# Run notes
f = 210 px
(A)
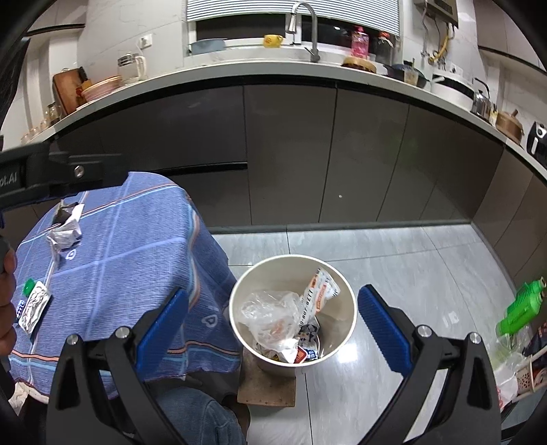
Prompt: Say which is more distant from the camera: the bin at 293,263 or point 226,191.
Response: Point 226,191 is the farther one.

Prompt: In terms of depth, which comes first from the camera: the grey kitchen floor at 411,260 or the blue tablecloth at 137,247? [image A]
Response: The blue tablecloth is nearer.

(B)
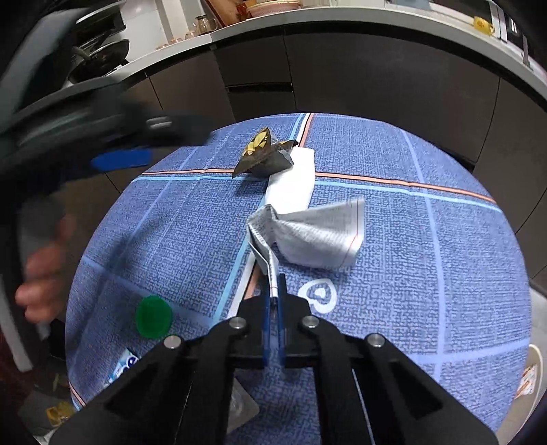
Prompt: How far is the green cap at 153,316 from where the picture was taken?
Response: Approximately 14.4 cm.

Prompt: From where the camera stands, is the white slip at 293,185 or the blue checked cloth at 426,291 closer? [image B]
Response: The nearer one is the blue checked cloth.

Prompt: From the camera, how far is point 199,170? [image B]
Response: Point 199,170 sits about 26.4 cm away.

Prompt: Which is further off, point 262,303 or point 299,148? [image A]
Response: I think point 299,148.

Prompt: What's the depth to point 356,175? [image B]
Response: Somewhere near 20.7 cm.

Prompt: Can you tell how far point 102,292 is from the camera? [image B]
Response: Estimated at 17.0 cm.

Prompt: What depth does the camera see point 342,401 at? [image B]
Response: About 3.9 cm.

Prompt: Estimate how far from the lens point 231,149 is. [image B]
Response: Roughly 28.2 cm.

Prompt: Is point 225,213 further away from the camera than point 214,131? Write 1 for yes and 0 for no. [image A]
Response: 1

